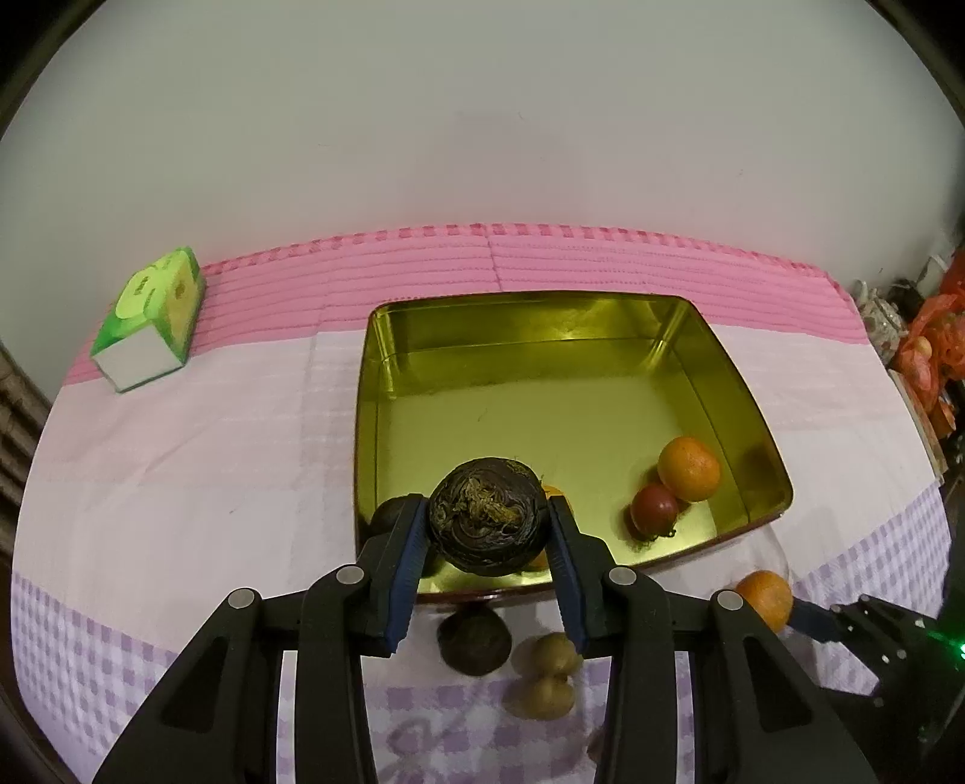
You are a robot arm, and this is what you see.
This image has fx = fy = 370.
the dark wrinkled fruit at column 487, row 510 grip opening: 37mm
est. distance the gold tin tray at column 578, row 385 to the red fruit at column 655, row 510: 108mm
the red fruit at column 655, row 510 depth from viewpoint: 177mm
